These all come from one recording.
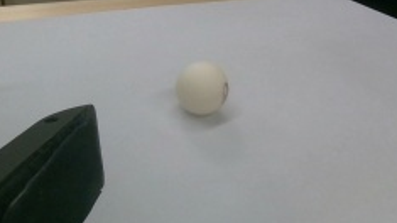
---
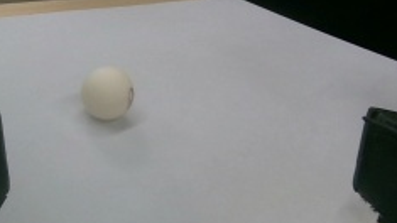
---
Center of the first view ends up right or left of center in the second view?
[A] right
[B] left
[B]
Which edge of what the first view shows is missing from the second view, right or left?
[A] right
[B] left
[B]
